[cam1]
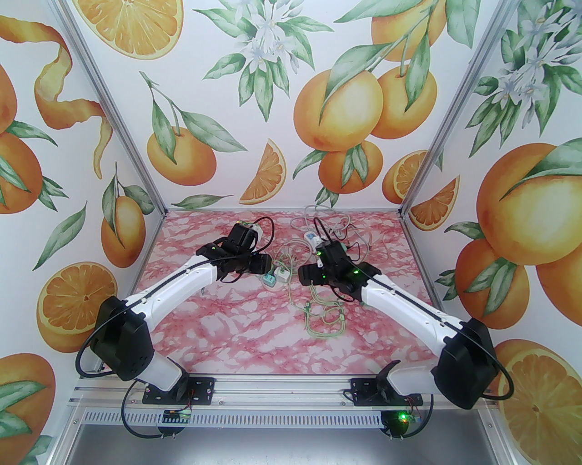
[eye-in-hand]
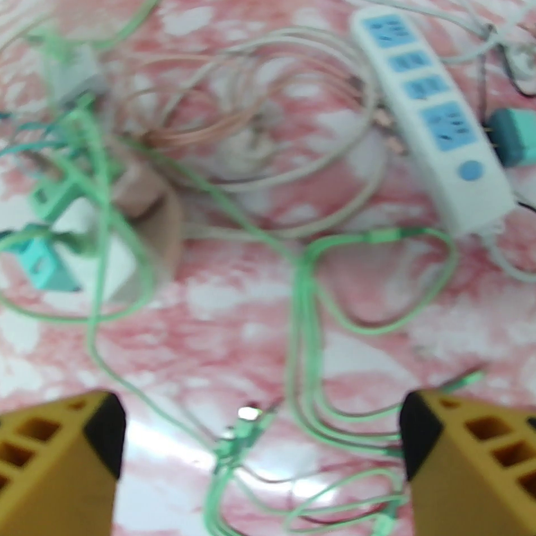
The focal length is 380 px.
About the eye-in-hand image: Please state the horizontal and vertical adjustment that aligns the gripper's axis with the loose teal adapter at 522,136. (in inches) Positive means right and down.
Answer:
[7.3, -2.0]
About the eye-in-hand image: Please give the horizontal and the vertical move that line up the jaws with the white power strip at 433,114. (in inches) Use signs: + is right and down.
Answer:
[4.4, -2.1]
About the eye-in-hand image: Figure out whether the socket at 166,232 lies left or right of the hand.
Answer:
left
